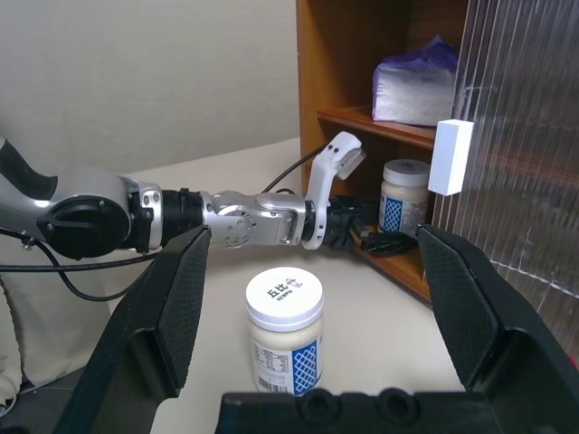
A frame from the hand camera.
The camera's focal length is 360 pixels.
Input: Where along the depth axis is the spot at (307, 295), counting from the camera, in millimetres?
Output: The spot at (307, 295) sits about 257 mm away.
Input: The spot at (60, 211) and the spot at (40, 42): which is further from the camera?
Output: The more distant is the spot at (40, 42).
Input: Relative to the camera, is the spot at (95, 247) farther off than the spot at (460, 342)? Reply YES or NO.
Output: YES
Input: Along the viewing direction, how far away is the spot at (300, 244), in millimetres?
Output: About 484 mm from the camera.
Input: what is distance of the spot at (534, 244) to the camera
[millimetres]
Output: Its depth is about 262 mm.
